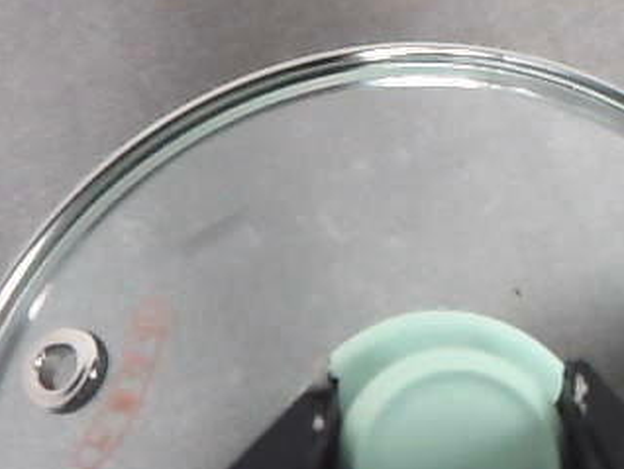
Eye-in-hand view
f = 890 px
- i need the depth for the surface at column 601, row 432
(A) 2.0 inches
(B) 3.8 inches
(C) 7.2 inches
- B
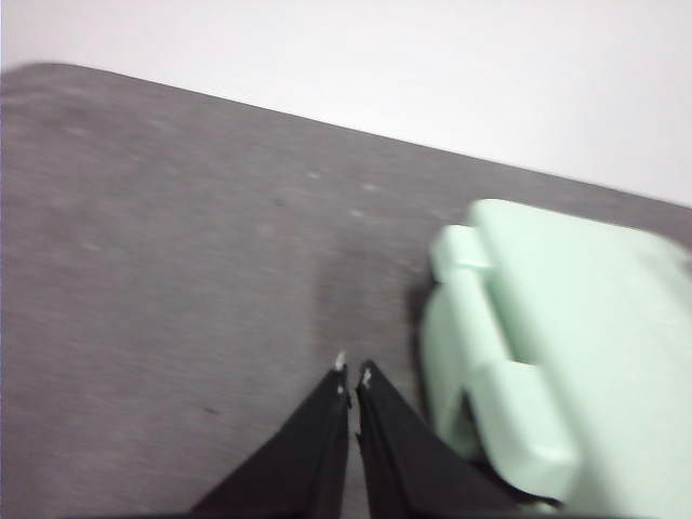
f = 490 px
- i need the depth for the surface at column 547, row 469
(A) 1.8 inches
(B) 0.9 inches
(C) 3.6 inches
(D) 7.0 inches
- D
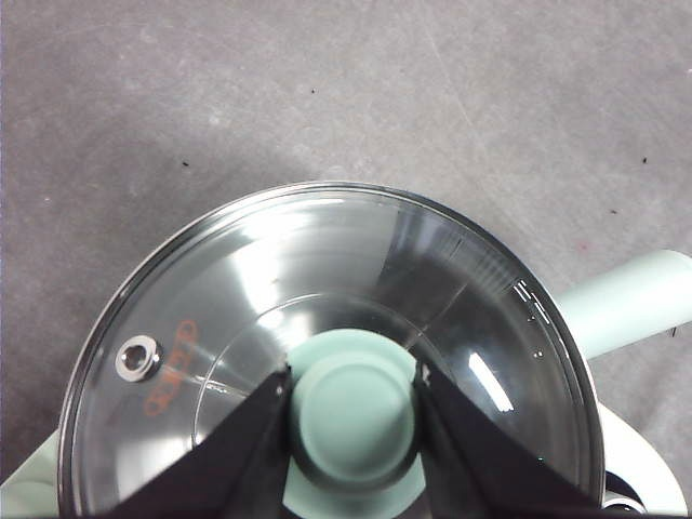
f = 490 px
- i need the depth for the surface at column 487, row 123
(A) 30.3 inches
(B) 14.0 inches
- B
